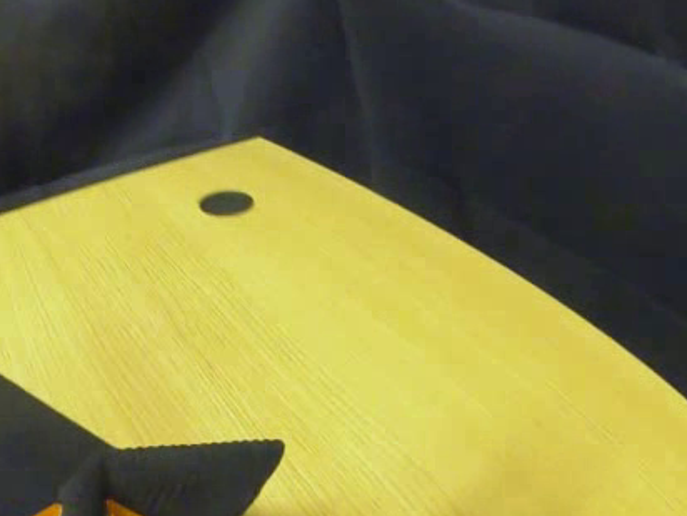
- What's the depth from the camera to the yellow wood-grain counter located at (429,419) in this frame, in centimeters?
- About 31.9 centimeters.
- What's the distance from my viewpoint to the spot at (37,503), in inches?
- About 8.8 inches.
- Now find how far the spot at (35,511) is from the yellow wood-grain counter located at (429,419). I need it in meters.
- About 0.230 meters.
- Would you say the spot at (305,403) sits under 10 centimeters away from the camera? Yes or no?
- No.
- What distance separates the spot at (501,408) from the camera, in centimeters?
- About 33.2 centimeters.
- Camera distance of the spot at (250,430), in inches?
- About 11.8 inches.
